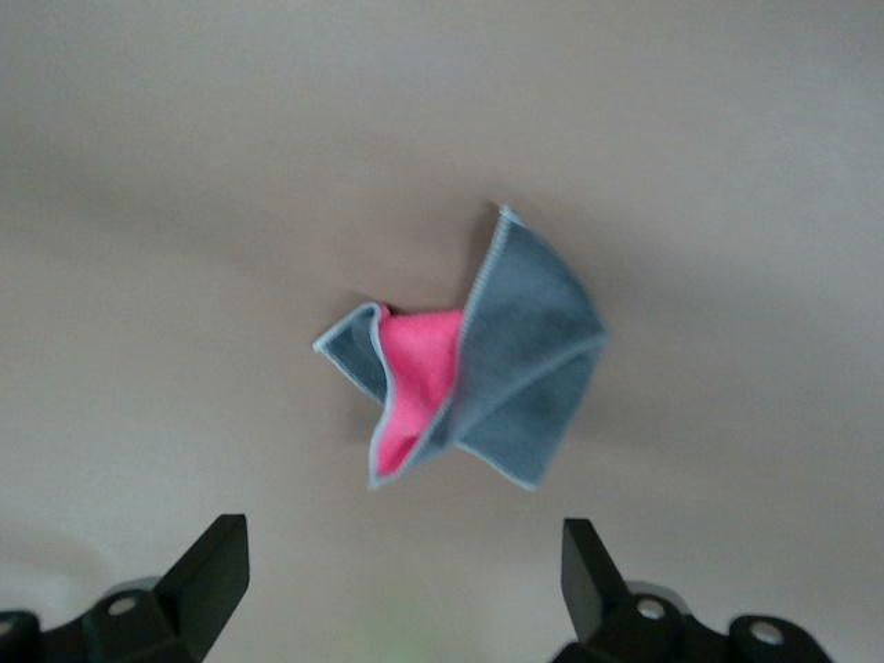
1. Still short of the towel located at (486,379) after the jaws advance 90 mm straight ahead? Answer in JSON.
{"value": true}
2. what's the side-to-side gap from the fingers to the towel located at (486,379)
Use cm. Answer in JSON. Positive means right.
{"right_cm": 4.2}
